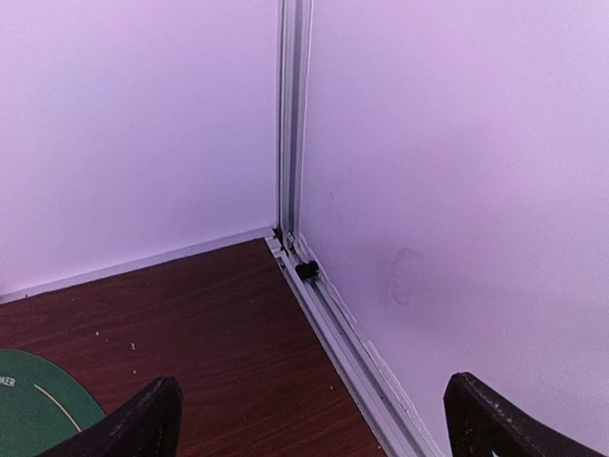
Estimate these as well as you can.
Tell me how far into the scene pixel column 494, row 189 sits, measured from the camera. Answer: The z-distance from the camera to pixel column 494, row 189 is 17.7 centimeters.
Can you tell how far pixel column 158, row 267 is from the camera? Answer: Pixel column 158, row 267 sits 43.6 centimeters from the camera.
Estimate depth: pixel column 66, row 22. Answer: The camera sees pixel column 66, row 22 at a depth of 22.3 centimeters.
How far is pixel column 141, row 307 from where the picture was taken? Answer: Pixel column 141, row 307 appears at a camera distance of 37.9 centimeters.
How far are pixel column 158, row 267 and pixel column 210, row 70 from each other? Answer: Measured in 3D, the distance from pixel column 158, row 267 to pixel column 210, row 70 is 28.2 centimeters.
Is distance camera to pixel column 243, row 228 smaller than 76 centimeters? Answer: Yep.
